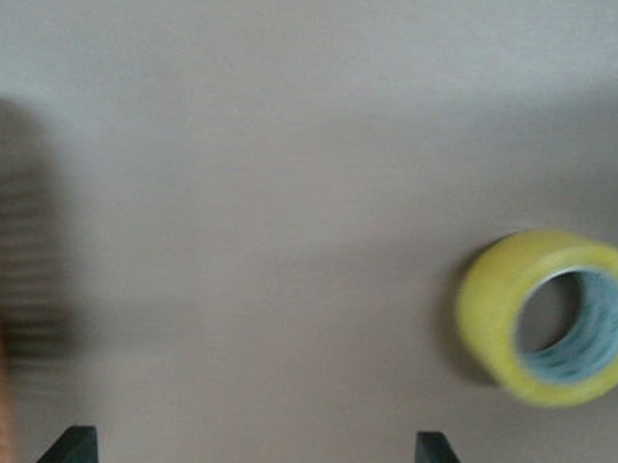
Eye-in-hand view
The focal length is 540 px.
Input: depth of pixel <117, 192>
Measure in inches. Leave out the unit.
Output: 13.0
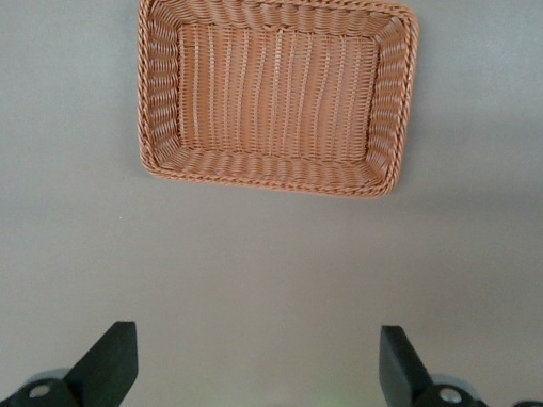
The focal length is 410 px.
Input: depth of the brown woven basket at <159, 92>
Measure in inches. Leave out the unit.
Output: 21.9
